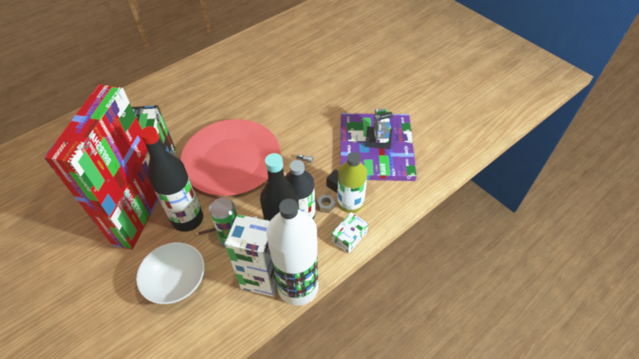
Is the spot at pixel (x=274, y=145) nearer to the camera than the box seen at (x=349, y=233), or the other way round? the box seen at (x=349, y=233)
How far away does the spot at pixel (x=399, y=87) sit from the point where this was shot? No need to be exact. 53 in
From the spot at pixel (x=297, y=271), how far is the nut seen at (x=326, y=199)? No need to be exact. 12 in
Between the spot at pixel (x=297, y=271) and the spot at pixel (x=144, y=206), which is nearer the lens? the spot at pixel (x=297, y=271)
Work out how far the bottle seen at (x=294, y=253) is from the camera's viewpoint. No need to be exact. 30 in
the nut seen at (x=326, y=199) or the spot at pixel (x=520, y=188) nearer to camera the nut seen at (x=326, y=199)
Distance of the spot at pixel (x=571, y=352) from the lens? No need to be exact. 64 in
